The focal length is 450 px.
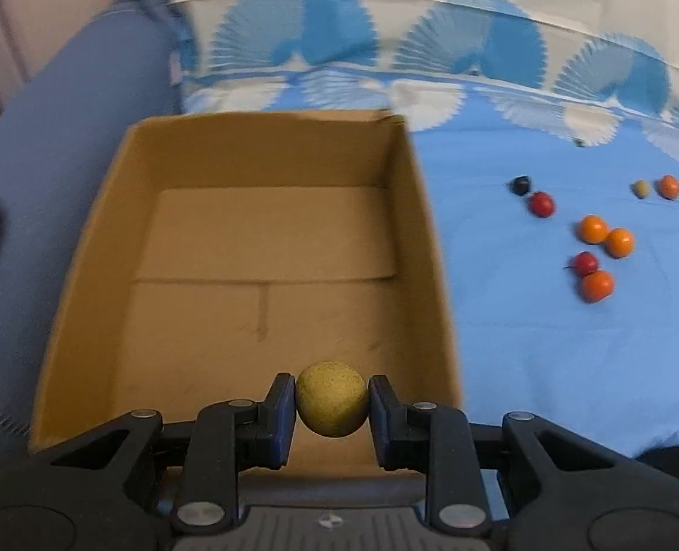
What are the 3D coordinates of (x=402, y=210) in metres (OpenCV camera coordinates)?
(0.061, -0.063, 0.425)

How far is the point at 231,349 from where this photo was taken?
1.264 ft

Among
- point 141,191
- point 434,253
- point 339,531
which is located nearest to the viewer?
point 339,531

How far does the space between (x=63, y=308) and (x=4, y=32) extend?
86.6 cm

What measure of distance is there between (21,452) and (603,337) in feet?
1.827

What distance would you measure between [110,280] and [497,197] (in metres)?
0.457

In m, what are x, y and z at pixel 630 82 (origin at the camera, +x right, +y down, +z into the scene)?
(0.548, -0.363, 0.646)

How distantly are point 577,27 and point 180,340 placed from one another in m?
0.763

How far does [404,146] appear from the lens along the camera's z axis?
0.417 metres

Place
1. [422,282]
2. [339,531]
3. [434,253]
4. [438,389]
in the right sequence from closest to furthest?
[339,531] < [438,389] < [434,253] < [422,282]

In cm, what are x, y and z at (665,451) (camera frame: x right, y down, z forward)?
(33.5, 18.0, 33.9)

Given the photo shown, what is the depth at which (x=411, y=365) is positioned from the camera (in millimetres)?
377

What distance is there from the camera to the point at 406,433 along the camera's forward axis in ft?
0.326

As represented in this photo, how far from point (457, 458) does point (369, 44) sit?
681 millimetres

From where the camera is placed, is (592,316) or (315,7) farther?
(315,7)

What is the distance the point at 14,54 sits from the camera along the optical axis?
2.342ft

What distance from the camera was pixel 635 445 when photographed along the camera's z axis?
349 millimetres

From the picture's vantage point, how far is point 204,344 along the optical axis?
1.266 ft

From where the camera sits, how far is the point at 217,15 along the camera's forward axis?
1.903ft

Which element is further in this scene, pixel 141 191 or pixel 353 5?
pixel 353 5

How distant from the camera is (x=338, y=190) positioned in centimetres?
49.9

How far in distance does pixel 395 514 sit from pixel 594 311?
47.3 centimetres

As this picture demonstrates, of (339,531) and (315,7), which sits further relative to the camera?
(315,7)
